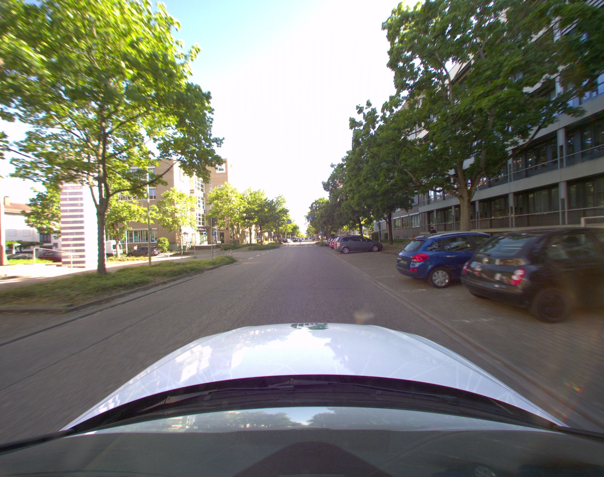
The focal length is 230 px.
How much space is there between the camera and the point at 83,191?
16.6 metres

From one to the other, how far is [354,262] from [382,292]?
7180mm

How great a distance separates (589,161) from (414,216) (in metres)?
25.1

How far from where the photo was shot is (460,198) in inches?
520

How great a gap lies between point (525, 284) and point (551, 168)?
817 inches

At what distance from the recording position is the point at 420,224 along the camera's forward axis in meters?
36.7

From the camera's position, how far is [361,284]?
757 cm

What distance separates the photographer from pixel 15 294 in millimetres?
6370

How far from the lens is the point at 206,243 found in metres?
48.1

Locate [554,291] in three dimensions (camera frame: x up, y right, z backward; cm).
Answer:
(-87, 406, -370)

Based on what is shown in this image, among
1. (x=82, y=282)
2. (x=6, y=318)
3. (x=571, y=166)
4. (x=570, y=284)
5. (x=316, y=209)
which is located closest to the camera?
(x=570, y=284)

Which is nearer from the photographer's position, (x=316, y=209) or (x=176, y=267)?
(x=176, y=267)

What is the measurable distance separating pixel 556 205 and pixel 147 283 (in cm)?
2632

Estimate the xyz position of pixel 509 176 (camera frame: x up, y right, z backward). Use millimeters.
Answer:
(5100, 17220, -19163)

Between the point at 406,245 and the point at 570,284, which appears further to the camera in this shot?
the point at 406,245

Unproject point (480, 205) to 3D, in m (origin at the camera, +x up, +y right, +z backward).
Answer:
(3.36, 18.57, -24.04)

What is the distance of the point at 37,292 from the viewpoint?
6.59m

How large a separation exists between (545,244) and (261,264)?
12764mm

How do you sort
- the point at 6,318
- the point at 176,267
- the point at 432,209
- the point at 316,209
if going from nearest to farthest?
1. the point at 6,318
2. the point at 176,267
3. the point at 432,209
4. the point at 316,209

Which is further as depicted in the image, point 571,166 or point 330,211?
point 330,211

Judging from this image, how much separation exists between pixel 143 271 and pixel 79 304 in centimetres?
425

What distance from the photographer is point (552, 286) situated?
391 cm

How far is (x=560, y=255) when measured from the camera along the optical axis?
423cm
